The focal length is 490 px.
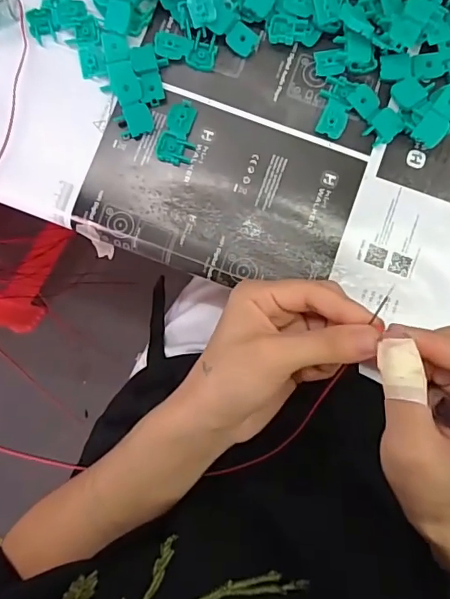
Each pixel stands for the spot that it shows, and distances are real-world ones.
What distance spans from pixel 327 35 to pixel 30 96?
0.22 m

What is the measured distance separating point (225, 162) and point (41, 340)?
0.84m

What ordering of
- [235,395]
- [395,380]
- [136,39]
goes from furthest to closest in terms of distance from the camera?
[136,39]
[235,395]
[395,380]

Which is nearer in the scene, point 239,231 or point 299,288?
point 299,288

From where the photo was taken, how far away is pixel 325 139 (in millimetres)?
329

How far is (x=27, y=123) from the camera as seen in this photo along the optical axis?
0.34 meters

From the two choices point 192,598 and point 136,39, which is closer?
point 192,598

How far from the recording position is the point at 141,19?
0.32m

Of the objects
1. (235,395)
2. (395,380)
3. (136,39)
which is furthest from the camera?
(136,39)

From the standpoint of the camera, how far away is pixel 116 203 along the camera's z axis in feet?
1.09

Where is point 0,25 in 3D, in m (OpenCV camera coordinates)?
(-0.161, -0.196, 0.319)

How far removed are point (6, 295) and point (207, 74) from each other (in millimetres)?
664

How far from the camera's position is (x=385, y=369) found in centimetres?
23.5

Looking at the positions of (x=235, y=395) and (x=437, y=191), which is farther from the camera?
(x=437, y=191)

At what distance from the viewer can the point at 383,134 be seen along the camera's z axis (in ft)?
1.07

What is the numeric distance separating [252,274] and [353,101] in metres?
0.14

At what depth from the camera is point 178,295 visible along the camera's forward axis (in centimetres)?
52.3

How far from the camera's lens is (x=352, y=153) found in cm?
33.1

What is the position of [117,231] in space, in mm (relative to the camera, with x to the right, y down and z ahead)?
(-75, -49, 335)

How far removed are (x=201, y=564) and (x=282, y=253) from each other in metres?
0.18

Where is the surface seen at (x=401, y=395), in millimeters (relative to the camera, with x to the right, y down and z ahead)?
(79, 42, 228)

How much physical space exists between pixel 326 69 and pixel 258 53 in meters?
0.05

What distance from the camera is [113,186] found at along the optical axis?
1.087 feet
